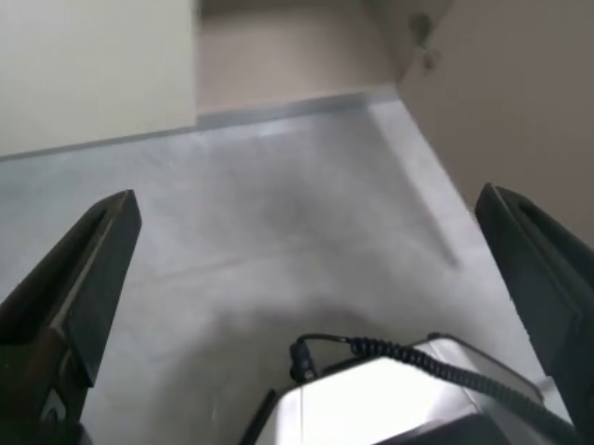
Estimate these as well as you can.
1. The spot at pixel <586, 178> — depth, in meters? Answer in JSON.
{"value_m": 0.576}
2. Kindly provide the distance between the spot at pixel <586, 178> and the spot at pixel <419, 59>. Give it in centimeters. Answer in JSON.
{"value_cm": 32.4}
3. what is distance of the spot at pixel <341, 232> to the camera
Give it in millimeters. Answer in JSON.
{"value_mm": 869}
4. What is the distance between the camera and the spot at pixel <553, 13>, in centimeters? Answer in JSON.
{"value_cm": 53.8}
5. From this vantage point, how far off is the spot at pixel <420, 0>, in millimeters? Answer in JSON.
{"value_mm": 731}
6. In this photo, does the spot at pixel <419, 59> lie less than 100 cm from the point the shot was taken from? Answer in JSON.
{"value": true}
